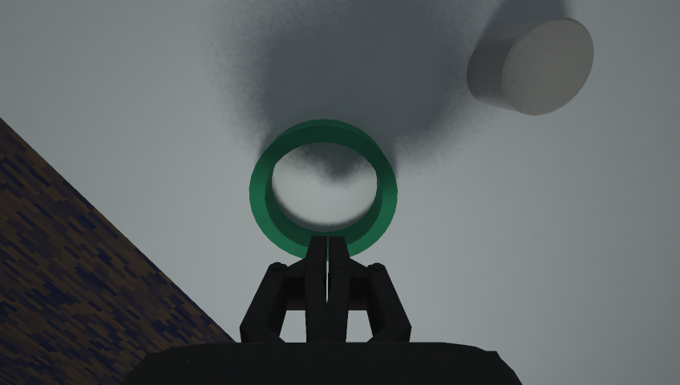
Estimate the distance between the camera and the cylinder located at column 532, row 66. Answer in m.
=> Approx. 0.141 metres.
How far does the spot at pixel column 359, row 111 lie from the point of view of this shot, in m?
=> Approx. 0.190 metres.
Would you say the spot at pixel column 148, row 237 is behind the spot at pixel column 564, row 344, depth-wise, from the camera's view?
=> No.
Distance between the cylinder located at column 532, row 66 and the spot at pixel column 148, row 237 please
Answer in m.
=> Approx. 0.271 metres.
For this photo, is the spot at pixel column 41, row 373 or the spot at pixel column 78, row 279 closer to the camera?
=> The spot at pixel column 78, row 279.
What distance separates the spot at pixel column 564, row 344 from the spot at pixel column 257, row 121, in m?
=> Approx. 0.345 metres.
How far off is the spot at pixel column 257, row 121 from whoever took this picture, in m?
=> Approx. 0.190 metres.
